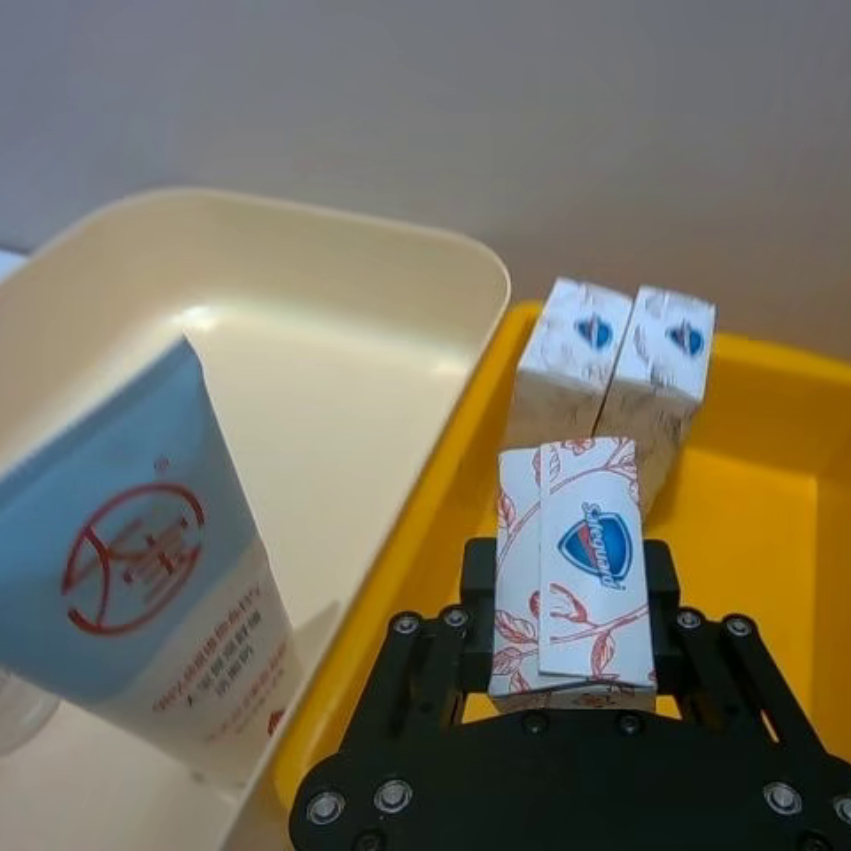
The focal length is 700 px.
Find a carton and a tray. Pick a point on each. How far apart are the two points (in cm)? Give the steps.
Carton: at (656, 389), depth: about 26.3 cm
Tray: at (775, 513), depth: about 34.8 cm
Offset in the image plane: about 9.5 cm
Depth offset = 34.8 - 26.3 = 8.5 cm
Straight-line distance = sqrt(offset in the image plane^2 + depth offset^2) = sqrt(9.5^2 + 8.5^2) = 12.7 cm
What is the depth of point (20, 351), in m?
0.357
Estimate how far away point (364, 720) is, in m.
0.128
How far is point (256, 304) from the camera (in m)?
0.436
